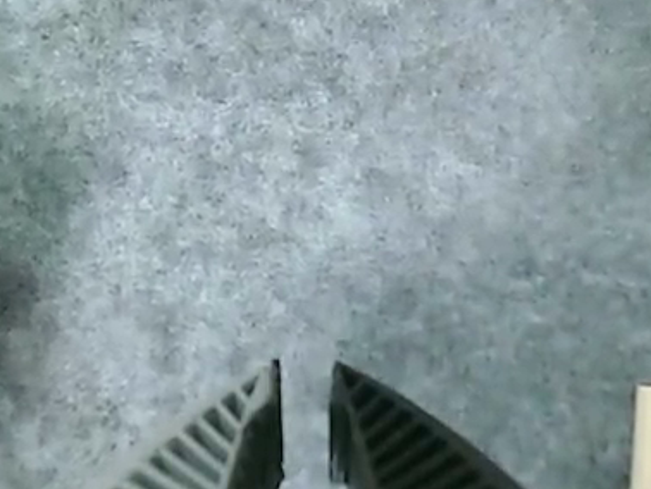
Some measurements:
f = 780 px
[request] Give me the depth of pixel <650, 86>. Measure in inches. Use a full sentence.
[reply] The camera is separated from pixel <650, 86> by 6.0 inches.
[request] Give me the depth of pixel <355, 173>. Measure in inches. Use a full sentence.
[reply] The camera is separated from pixel <355, 173> by 6.2 inches.
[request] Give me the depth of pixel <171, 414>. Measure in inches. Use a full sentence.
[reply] The camera is separated from pixel <171, 414> by 6.1 inches.
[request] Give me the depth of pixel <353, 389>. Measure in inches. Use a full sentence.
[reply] The camera is separated from pixel <353, 389> by 4.8 inches.
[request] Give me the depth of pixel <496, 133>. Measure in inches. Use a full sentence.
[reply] The camera is separated from pixel <496, 133> by 6.1 inches.
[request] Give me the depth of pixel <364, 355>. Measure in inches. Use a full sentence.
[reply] The camera is separated from pixel <364, 355> by 6.0 inches.
